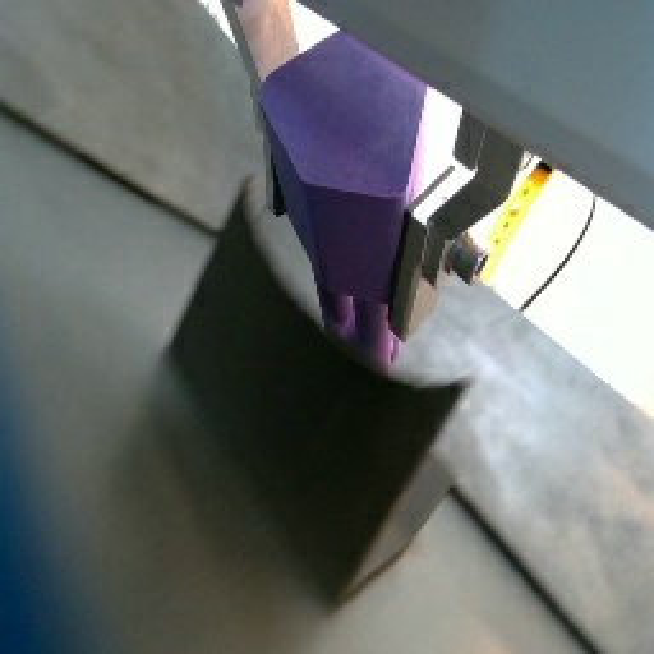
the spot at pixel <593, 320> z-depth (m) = 0.58
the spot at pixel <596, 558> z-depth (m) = 0.31
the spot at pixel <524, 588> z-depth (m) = 0.29
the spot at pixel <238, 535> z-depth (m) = 0.13
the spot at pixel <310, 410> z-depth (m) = 0.15
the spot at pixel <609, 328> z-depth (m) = 0.57
